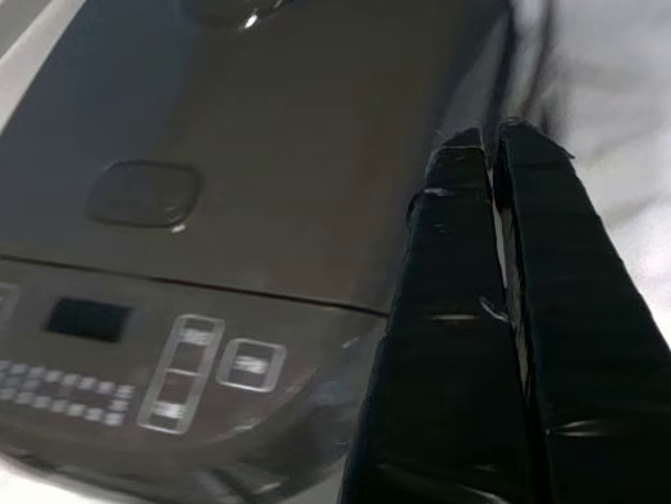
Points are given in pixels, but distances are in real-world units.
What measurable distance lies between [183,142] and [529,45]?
0.178 meters

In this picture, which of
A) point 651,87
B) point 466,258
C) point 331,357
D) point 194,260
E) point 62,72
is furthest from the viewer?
point 651,87

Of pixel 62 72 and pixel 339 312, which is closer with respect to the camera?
pixel 339 312

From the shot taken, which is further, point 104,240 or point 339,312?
point 104,240

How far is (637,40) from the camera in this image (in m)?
0.566

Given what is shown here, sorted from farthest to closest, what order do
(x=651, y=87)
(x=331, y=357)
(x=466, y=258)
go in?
1. (x=651, y=87)
2. (x=331, y=357)
3. (x=466, y=258)

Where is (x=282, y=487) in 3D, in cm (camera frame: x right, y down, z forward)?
(-1.8, 8.8, 32.5)

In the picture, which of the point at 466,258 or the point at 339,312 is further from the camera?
the point at 339,312

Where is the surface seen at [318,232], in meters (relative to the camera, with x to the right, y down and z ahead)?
(-0.005, -0.008, 0.333)

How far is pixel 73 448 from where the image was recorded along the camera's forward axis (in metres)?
0.338

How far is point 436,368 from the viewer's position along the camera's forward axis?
92mm

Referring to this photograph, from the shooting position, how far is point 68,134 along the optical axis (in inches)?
16.80

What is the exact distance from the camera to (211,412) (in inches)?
12.44

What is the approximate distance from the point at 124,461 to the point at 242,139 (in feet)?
0.462

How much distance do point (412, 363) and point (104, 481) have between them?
289mm

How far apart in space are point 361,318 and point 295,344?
0.026 metres

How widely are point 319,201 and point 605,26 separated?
350 mm

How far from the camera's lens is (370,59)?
0.365m

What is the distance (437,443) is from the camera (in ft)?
0.269

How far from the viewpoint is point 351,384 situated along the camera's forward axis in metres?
0.312

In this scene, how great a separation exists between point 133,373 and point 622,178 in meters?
0.326

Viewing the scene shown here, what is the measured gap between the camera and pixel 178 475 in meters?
0.317

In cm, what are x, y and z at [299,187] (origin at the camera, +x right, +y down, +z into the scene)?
(-1.4, -2.7, 34.7)
